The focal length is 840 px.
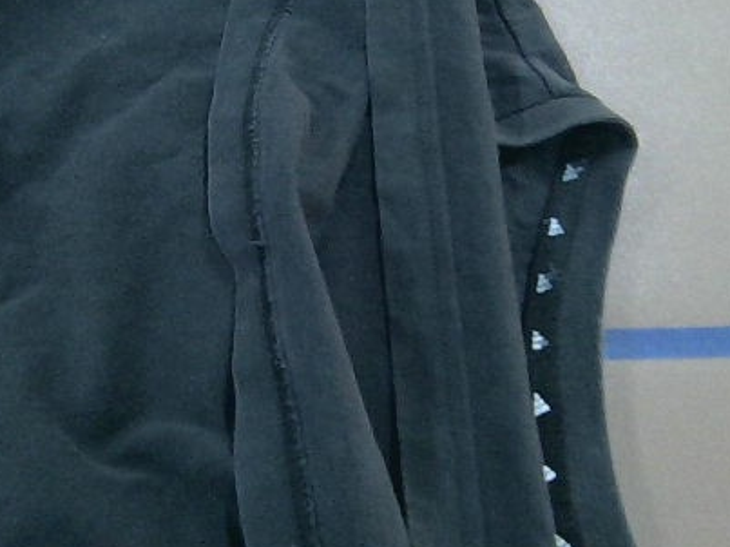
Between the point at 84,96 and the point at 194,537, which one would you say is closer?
the point at 194,537

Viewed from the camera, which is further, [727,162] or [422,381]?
[727,162]

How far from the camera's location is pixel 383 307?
25.2cm

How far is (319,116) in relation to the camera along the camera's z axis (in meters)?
0.272

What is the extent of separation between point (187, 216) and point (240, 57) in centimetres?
6.4

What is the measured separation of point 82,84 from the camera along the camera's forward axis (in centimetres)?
28.4

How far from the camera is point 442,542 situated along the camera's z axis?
22.3 centimetres

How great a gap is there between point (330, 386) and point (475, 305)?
4.9cm

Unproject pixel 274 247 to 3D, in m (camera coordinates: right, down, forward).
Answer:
(-0.027, -0.008, 0.251)

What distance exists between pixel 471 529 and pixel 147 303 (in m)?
0.113

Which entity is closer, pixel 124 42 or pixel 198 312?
pixel 198 312

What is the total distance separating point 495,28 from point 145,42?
0.124 meters

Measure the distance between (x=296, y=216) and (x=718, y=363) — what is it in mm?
135

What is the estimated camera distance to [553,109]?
11.02 inches

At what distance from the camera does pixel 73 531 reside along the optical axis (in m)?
0.219

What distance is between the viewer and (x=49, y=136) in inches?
10.84

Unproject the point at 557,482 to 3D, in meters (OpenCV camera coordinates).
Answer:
(0.053, 0.058, 0.237)

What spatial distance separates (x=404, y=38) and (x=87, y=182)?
115 mm

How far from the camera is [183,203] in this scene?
262mm

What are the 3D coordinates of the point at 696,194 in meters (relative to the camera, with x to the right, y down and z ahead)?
(0.109, -0.026, 0.284)

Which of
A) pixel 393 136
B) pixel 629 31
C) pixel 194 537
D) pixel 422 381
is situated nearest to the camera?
pixel 194 537

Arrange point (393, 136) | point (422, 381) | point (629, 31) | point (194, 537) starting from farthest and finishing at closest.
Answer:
point (629, 31) > point (393, 136) > point (422, 381) > point (194, 537)

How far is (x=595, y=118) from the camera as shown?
27.3cm
